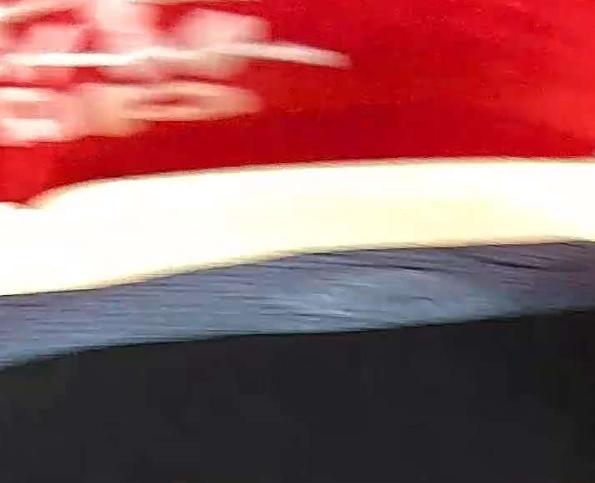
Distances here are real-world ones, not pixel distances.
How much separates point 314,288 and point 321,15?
0.110 metres

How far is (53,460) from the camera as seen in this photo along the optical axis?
17.3 centimetres

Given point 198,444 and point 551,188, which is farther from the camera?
point 551,188

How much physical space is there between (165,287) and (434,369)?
115 millimetres

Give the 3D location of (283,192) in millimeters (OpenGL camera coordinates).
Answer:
(-7, 22, -237)

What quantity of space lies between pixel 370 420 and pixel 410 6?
0.523 ft

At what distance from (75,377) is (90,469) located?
0.039m

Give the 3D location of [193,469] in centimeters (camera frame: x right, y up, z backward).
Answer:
(-4.0, -8.0, -17.2)

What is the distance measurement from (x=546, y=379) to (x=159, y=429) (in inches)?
6.06

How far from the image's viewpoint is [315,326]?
0.203m

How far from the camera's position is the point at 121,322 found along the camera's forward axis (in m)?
0.205

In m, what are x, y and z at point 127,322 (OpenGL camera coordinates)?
(-0.071, -0.031, -0.205)

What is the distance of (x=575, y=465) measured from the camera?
162 millimetres

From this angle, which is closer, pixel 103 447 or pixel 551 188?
pixel 103 447

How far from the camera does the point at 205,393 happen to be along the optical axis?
7.42 inches

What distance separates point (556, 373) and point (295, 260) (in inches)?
4.68

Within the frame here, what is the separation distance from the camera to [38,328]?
0.673ft

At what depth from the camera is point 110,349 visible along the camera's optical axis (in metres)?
0.199

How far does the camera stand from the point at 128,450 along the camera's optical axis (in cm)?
17.5

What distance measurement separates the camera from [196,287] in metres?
0.212
